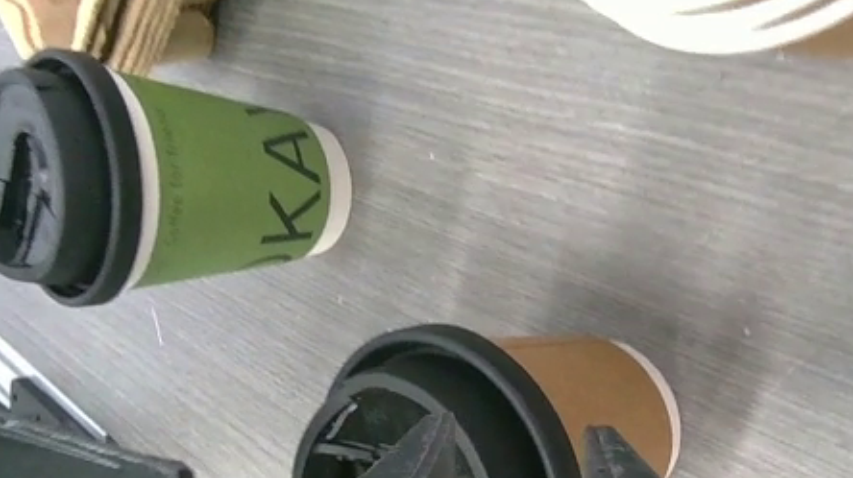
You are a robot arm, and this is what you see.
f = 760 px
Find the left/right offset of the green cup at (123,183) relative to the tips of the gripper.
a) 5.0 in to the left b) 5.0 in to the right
a

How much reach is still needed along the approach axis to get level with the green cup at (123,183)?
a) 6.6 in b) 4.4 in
b

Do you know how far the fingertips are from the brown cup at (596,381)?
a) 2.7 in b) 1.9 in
a

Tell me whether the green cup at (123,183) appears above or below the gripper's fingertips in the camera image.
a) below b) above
b

